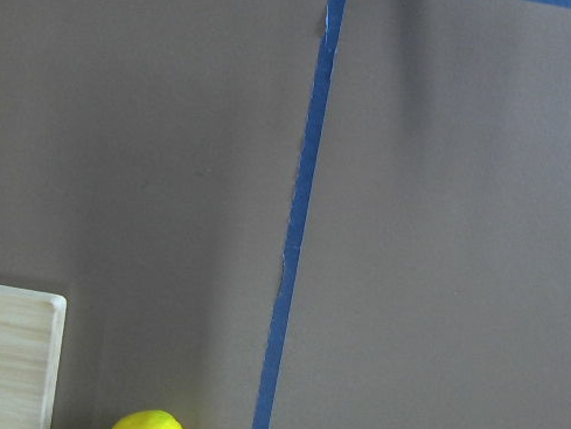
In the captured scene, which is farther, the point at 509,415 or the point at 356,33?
the point at 509,415

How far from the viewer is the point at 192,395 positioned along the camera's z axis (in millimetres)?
342

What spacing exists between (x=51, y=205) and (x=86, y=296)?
0.059 meters

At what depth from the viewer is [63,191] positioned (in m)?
0.331

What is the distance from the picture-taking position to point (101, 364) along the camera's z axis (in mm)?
341

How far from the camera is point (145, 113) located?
0.325m

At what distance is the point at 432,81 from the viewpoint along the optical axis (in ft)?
1.042

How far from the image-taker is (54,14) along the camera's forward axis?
320 mm

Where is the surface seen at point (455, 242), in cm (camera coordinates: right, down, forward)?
(10.4, 1.7, 32.7)

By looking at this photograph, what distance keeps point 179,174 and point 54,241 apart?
8.6 cm

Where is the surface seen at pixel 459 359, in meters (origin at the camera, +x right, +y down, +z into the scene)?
(0.108, 0.090, 0.335)

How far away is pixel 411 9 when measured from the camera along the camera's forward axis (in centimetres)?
31.4

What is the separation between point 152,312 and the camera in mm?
337

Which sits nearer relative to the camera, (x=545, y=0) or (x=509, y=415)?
(x=545, y=0)

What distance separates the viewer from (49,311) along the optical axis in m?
0.327

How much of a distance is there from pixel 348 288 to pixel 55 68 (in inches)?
8.66

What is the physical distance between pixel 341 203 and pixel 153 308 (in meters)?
0.131

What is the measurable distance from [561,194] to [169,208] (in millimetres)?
238

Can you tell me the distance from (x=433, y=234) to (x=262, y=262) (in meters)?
0.106

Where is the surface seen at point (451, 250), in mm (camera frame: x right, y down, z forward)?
(101, 22, 328)
